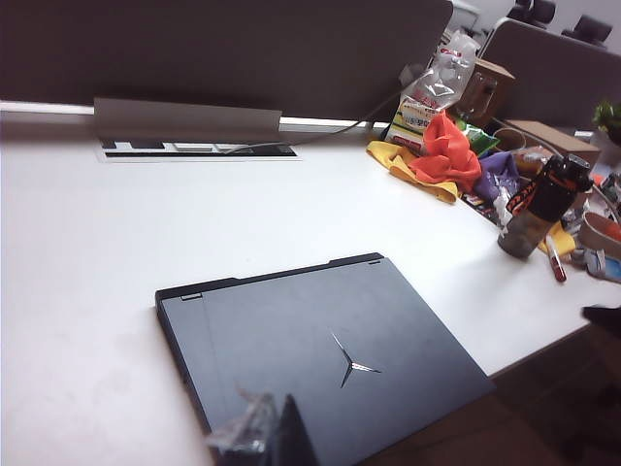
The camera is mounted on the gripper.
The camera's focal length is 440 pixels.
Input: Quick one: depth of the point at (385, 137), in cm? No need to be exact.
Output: Approx. 109 cm
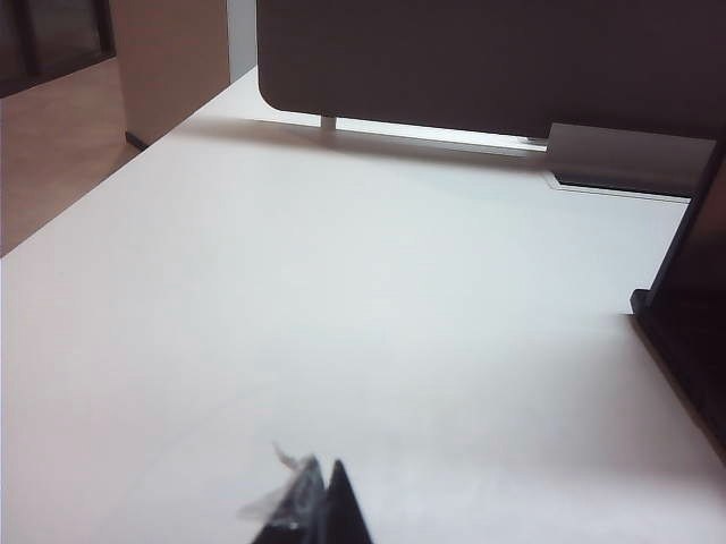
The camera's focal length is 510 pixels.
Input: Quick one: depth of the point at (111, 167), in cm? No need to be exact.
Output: Approx. 249 cm
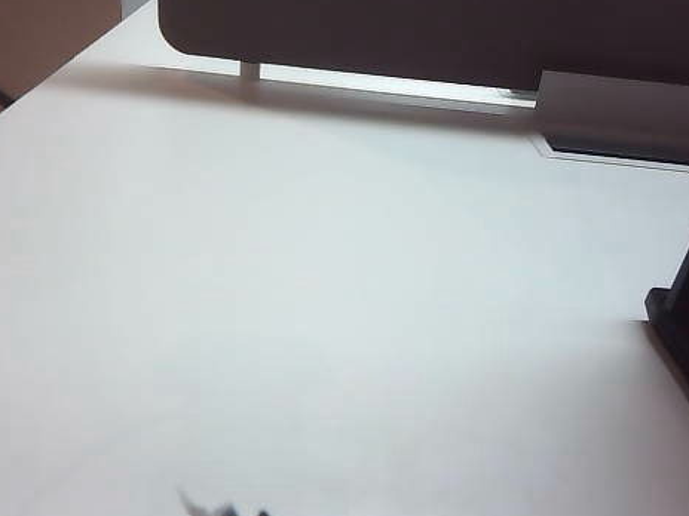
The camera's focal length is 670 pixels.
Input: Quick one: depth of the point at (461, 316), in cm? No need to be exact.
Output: Approx. 41 cm
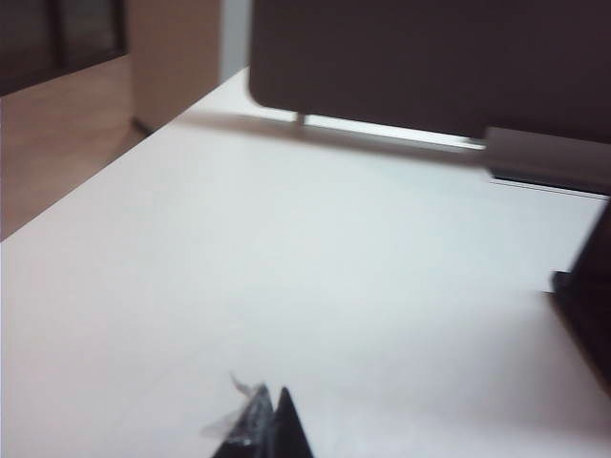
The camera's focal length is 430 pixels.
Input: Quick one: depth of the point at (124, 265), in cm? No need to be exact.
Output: Approx. 38 cm
